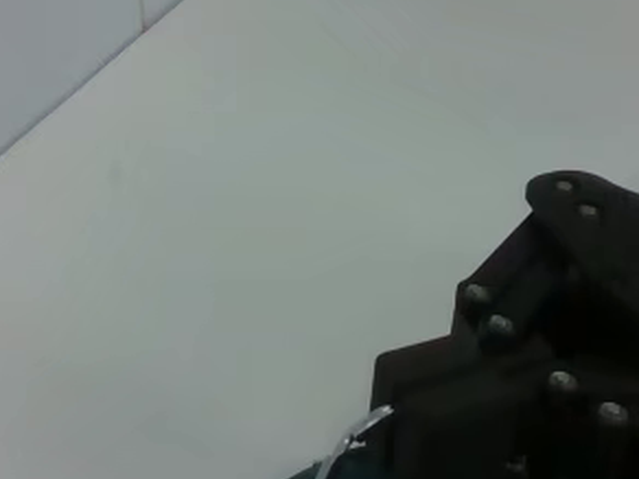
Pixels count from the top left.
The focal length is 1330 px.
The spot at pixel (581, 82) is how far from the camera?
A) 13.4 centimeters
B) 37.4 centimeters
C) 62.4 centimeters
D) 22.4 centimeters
C) 62.4 centimeters
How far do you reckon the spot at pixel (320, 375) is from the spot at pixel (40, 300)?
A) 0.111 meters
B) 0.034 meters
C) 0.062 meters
A) 0.111 meters
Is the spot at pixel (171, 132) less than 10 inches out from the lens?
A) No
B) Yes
A) No
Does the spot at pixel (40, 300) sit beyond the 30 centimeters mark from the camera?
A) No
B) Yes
B) Yes
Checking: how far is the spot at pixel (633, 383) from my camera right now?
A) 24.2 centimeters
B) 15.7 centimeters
A) 24.2 centimeters
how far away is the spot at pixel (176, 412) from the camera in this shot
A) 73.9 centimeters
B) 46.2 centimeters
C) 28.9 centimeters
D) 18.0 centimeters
B) 46.2 centimeters
